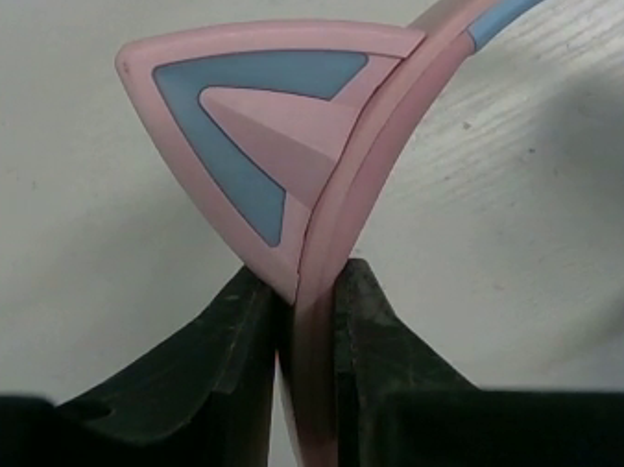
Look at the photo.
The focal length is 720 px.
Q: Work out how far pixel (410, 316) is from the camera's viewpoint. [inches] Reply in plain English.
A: Looks like 11.2 in.
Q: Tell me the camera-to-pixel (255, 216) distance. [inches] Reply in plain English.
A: About 5.3 in.
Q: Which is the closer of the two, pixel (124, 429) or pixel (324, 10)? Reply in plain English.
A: Going with pixel (124, 429).
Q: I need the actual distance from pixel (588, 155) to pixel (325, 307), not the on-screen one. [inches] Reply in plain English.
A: Looks like 7.0 in.
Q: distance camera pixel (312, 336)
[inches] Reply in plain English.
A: That's 5.3 in.
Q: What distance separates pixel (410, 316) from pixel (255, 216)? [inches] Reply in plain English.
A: Around 6.4 in, point to point.
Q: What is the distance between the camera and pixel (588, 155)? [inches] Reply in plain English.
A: Close to 10.7 in.
